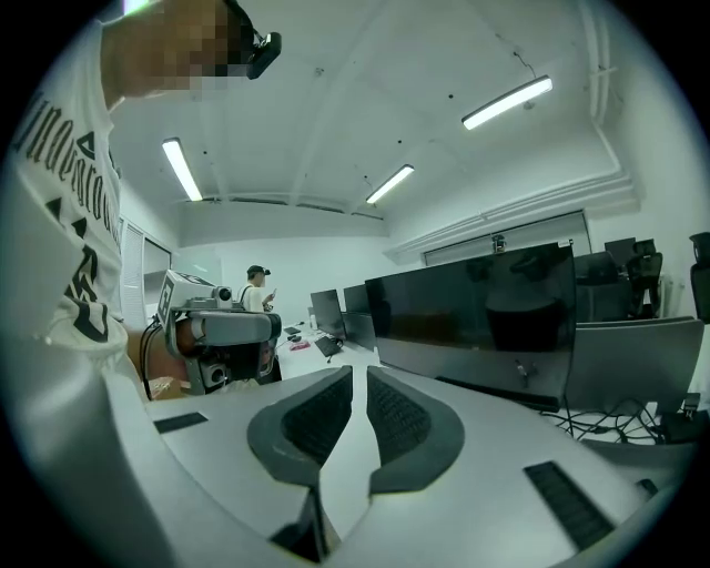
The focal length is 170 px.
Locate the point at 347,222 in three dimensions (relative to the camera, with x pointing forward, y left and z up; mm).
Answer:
(4214, 250, 1633)

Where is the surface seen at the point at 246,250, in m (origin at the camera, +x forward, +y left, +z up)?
(2.944, 2.195, 0.691)

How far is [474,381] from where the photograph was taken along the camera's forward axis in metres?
0.355

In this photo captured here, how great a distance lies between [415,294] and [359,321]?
0.718m

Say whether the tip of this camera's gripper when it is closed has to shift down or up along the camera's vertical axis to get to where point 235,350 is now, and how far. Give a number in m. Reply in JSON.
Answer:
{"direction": "down", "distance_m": 0.023}

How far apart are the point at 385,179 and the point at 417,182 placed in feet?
2.467

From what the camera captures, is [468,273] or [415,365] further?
[415,365]

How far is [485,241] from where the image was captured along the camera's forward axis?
286.2cm

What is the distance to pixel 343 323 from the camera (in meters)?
1.102

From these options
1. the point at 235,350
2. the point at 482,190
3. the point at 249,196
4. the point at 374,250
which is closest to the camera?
the point at 235,350

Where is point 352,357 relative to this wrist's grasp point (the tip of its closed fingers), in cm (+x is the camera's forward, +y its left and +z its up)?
(92.9, 2.6, -42.0)

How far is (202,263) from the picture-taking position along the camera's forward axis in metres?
2.476

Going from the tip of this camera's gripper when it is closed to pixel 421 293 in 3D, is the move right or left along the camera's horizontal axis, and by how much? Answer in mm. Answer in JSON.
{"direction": "right", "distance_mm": 190}

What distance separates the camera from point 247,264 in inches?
115.20

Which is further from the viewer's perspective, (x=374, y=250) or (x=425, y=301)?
(x=374, y=250)

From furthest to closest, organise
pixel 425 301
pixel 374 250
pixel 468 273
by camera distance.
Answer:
pixel 374 250 → pixel 425 301 → pixel 468 273

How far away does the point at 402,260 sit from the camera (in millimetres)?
4667

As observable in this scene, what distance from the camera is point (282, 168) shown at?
8.316ft

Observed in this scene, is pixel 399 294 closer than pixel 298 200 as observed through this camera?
Yes

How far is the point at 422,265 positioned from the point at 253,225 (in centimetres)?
415.7

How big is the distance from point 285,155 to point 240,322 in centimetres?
324.1

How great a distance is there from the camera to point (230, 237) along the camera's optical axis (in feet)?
9.195

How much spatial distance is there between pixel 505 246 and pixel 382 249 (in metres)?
2.994

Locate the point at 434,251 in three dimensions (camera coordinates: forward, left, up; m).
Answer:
(3.998, -1.955, 0.856)

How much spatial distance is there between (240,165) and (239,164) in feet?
0.118

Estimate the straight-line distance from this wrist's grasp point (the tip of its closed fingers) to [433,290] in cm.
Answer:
38.7

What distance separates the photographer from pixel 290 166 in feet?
8.340
